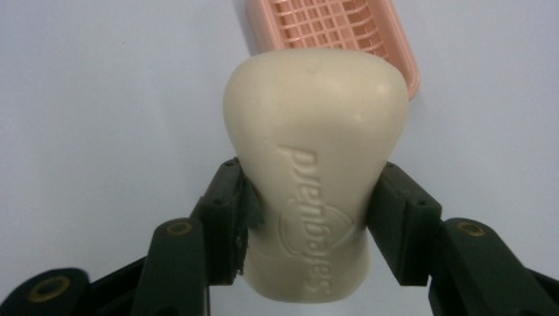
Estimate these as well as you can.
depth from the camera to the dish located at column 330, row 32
~19.4 cm
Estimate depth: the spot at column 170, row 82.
~19.1 cm
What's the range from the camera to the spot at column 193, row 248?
~6.2 cm
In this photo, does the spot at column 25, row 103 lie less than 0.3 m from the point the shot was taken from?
Yes
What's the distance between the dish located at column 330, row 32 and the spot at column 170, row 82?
~11.3 cm
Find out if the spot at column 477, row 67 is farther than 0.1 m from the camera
Yes
